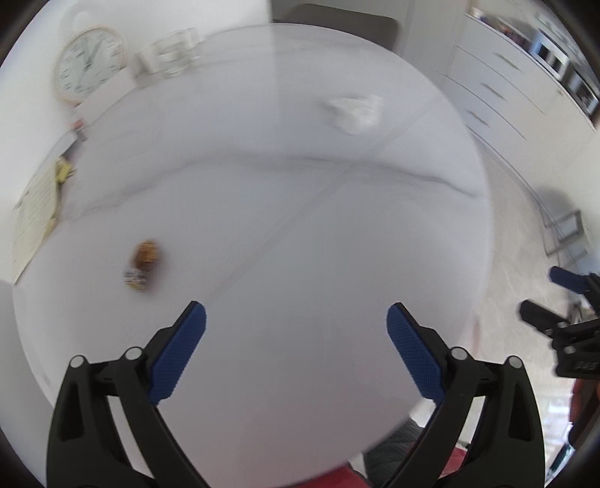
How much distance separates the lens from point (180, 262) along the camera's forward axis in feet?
0.809

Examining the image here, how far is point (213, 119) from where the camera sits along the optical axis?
33.6cm

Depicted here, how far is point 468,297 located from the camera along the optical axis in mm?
217

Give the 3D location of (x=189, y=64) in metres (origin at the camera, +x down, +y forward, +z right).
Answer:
(-0.499, 0.444, -0.296)

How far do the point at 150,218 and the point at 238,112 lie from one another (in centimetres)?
22.4

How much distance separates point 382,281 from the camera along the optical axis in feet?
0.756

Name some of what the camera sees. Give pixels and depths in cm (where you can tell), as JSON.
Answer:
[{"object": "brown snack wrapper", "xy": [144, 265], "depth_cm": 22.8}, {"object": "crumpled white tissue", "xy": [354, 113], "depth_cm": 29.6}, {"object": "round wall clock", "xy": [88, 64]}, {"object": "clear glass holder", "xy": [171, 52]}, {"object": "round white table", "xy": [284, 210], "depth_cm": 26.4}, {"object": "yellow note", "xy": [37, 210]}]

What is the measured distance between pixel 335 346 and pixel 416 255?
0.135 metres

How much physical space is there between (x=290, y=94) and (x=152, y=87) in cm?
42.4

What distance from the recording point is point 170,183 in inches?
11.41

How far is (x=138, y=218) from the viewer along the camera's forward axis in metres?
0.273

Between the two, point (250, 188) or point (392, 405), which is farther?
point (250, 188)

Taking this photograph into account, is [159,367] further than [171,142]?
No

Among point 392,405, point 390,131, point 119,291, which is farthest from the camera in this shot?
point 390,131

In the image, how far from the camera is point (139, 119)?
0.370 m

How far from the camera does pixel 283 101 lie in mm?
343

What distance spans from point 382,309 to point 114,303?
1.086 ft

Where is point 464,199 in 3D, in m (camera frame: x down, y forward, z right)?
(-0.065, 0.264, 0.242)
